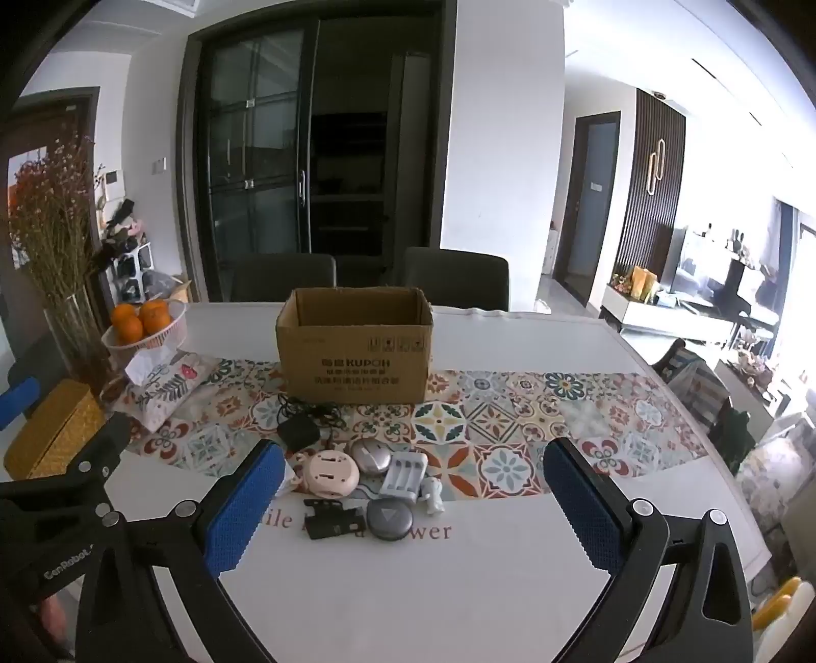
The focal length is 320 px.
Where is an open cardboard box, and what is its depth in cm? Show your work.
Position in the image: (354, 357)
Opposite edges: (277, 346), (431, 345)
Size in the image = sqrt((431 - 277)**2 + (346 - 345)**2) = 154 px
Physical size ~ 22.6 cm
Depth = focal length * physical size / size in the image = 320 * 22.6 / 154 = 47.0 cm
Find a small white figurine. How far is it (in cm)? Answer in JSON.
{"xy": [433, 495], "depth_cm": 35.7}
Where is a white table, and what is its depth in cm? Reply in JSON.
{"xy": [408, 586], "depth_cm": 27.3}
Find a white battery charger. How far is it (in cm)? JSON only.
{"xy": [403, 472], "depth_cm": 39.7}
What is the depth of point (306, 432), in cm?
42.8
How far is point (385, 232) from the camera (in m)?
1.755
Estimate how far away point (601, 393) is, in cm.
57.4
